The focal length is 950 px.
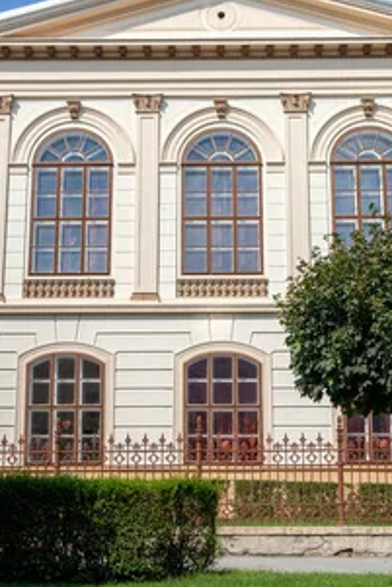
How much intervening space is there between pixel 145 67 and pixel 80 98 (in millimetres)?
1748

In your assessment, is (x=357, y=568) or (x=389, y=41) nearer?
(x=357, y=568)

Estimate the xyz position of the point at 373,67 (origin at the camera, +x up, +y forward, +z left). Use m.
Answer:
(5.52, 23.24, -4.33)

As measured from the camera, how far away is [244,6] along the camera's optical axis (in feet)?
76.7

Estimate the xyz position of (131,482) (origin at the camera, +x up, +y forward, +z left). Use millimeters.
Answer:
(-2462, 12411, 837)

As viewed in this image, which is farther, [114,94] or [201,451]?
[114,94]

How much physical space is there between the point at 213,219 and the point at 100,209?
2.73 metres

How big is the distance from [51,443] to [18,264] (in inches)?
168

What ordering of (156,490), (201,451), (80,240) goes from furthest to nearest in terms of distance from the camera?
(80,240) > (201,451) > (156,490)

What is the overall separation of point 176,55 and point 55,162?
12.9 ft

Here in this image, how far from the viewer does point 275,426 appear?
21.3m

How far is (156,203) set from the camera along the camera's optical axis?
22840 mm

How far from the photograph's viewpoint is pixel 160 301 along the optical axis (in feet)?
72.7

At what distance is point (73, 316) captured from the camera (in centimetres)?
2207

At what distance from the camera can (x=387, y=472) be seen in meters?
17.0

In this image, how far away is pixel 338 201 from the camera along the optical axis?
22881 millimetres

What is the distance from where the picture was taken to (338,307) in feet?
36.3

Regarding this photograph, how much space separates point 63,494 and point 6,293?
10.8 metres

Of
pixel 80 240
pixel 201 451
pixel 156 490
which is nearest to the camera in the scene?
pixel 156 490

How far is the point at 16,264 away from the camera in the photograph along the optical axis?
22.4 meters

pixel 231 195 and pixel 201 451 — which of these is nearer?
pixel 201 451

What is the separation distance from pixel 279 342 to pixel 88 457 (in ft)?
16.7

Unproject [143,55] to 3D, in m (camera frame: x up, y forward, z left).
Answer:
(5.80, 23.35, 1.28)
